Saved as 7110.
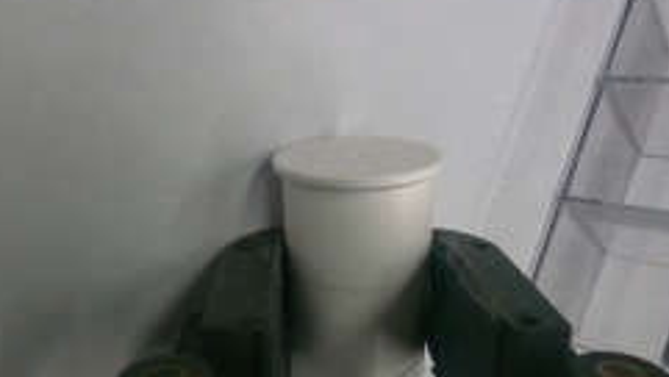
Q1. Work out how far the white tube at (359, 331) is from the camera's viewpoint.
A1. About 8 centimeters

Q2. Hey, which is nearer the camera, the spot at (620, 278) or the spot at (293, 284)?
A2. The spot at (293, 284)

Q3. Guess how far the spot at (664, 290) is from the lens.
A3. About 17 centimeters

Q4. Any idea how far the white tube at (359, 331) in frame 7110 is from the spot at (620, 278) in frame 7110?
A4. About 12 centimeters

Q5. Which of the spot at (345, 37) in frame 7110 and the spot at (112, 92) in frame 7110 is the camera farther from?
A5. The spot at (345, 37) in frame 7110

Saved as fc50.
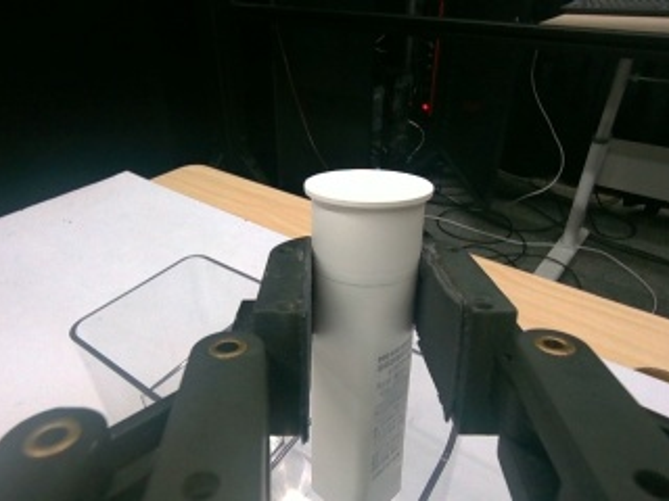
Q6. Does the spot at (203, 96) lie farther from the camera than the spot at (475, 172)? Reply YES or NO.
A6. NO

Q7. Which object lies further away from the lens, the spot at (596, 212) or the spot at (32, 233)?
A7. The spot at (596, 212)

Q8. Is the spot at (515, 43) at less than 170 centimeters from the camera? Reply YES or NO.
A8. YES

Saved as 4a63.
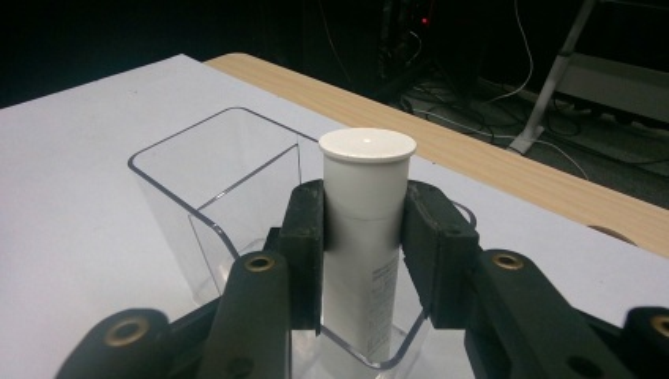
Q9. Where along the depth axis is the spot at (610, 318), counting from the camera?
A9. About 20 centimeters

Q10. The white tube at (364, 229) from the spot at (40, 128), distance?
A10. About 40 centimeters

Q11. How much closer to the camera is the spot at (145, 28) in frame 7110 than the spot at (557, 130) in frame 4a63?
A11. 148 centimeters

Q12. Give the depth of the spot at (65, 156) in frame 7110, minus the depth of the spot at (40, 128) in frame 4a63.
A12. -26 centimeters

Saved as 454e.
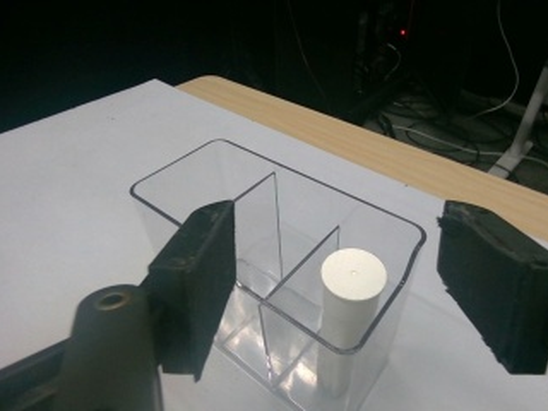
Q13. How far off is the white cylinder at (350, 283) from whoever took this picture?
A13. About 15 centimeters

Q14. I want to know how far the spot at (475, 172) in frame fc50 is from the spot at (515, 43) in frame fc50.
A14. About 93 centimeters

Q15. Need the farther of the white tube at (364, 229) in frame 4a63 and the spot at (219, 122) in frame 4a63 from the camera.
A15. The spot at (219, 122) in frame 4a63

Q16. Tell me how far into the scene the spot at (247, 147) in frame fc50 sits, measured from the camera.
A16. About 154 centimeters

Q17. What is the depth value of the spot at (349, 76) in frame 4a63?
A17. About 149 centimeters

